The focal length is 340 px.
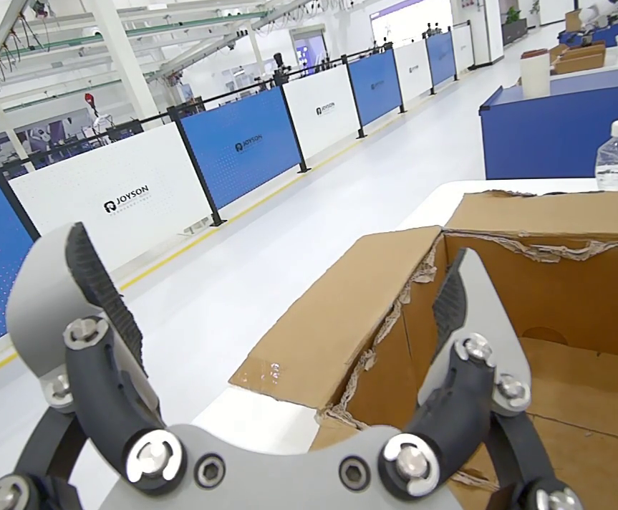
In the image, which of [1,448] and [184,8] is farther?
[184,8]

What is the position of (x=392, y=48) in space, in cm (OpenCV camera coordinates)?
(127.6, -311.8, 506.8)

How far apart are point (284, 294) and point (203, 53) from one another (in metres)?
6.96

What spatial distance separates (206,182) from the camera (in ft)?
10.21

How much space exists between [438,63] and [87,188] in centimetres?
684.8

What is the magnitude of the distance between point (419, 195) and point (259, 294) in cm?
145.0

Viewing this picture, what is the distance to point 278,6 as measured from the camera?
744.5cm

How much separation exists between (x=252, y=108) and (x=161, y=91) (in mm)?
5080

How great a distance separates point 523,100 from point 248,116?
268.4 centimetres

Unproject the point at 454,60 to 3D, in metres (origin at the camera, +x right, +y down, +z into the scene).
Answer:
(3.199, -4.257, 7.438)

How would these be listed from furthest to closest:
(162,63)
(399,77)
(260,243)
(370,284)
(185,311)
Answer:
(162,63) > (399,77) > (260,243) > (185,311) > (370,284)

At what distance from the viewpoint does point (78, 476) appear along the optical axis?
4.045 ft

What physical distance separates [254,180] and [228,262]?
125.5 cm

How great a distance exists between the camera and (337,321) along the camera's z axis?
353 millimetres

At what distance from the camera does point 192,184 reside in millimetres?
3031

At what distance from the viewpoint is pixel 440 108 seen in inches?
208.61

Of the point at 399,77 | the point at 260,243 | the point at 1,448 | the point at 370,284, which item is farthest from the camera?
the point at 399,77

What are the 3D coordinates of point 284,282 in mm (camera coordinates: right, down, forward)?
(-147, 165, 2079)

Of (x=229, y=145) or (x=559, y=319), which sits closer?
(x=559, y=319)

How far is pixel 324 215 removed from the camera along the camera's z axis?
2.79 m

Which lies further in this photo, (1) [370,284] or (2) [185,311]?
(2) [185,311]

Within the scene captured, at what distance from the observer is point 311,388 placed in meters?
0.29

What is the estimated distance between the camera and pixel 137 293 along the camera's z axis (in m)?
2.48
